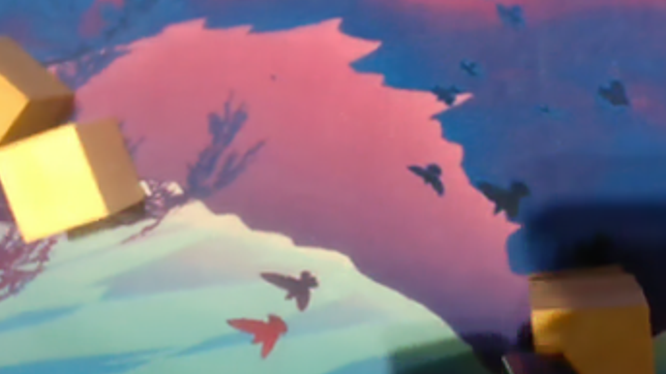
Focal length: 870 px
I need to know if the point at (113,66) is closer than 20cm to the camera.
No

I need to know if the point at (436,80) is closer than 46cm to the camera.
Yes

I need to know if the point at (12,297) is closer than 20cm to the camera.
No

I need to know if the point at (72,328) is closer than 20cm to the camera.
No

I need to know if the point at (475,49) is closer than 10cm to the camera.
No

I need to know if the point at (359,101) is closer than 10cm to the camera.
No

